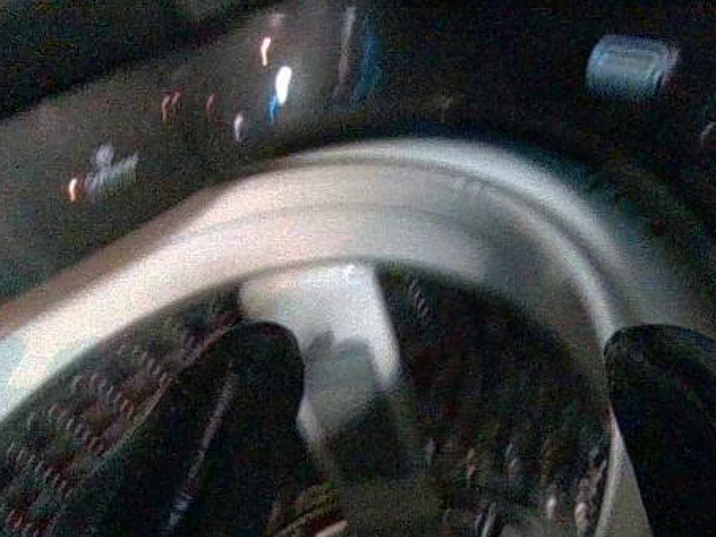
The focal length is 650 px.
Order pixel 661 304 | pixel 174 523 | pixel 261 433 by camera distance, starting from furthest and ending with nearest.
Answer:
pixel 661 304
pixel 261 433
pixel 174 523

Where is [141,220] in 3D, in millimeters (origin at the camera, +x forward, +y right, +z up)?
(348, -113, 25)

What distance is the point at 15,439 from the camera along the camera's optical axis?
42.5 centimetres

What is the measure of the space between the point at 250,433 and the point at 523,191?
0.948 feet

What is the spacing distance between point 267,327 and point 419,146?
0.960 ft

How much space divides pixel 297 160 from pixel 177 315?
0.489ft

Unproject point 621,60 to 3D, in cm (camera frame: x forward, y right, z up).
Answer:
(27.2, 11.4, 9.0)

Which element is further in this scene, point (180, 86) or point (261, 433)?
point (180, 86)

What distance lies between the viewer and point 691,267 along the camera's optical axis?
25.8 centimetres

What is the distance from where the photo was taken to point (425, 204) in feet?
1.300

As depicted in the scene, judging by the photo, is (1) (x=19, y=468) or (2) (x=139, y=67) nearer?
(2) (x=139, y=67)

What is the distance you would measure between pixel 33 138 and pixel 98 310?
5.90 inches

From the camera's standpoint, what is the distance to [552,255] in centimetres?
34.1

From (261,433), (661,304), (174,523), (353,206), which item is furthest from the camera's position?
(353,206)

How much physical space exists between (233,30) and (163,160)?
74 mm

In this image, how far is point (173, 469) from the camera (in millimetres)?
65

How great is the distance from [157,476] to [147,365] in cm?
43.6

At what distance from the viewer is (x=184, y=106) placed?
32.8cm

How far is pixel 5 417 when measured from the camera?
41.2cm

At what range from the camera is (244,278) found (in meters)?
0.459

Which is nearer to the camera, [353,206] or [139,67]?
[139,67]

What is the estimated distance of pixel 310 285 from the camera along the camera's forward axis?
1.575 feet

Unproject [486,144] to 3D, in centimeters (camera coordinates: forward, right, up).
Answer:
(35.4, 7.1, 6.9)
